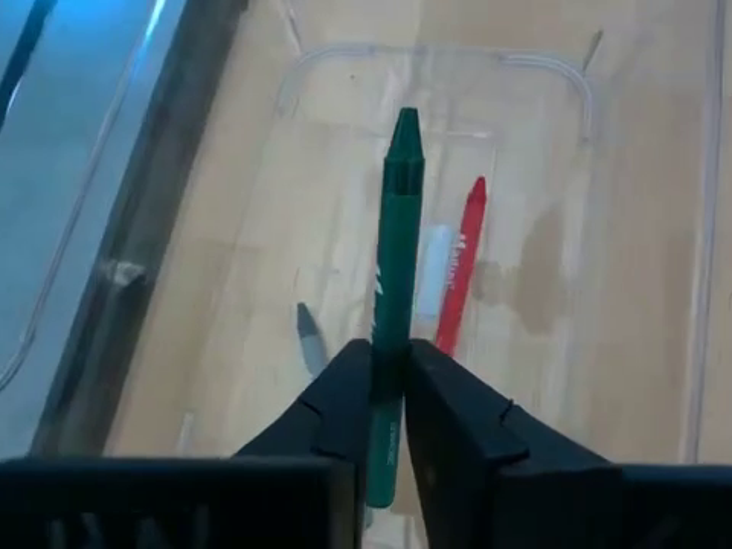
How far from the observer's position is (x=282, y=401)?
0.202 meters

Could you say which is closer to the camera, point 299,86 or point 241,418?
point 241,418

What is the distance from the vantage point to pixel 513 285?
0.660 ft

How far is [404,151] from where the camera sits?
0.287 ft

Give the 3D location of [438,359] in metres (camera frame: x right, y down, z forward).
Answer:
(0.013, 0.016, 0.093)

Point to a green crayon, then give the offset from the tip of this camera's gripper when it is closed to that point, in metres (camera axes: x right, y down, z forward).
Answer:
(391, 290), offset (-0.001, -0.017, -0.015)

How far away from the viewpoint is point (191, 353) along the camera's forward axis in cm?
21.4

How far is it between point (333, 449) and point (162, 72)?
0.236 m

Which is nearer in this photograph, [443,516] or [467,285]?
[443,516]

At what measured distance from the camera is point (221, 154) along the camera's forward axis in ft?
0.792

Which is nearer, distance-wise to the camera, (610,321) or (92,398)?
(610,321)

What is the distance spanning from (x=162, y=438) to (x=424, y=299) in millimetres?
126

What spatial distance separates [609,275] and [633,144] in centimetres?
5.9

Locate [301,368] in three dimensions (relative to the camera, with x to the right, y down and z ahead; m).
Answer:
(-0.027, 0.039, 0.205)

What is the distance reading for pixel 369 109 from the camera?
0.773 feet

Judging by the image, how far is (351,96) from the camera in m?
0.239

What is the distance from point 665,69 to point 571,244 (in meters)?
0.091

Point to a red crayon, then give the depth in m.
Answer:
(459, 264), 0.207 m

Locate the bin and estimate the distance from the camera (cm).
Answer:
(571, 92), 22.2 cm

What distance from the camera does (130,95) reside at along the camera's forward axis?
242 millimetres
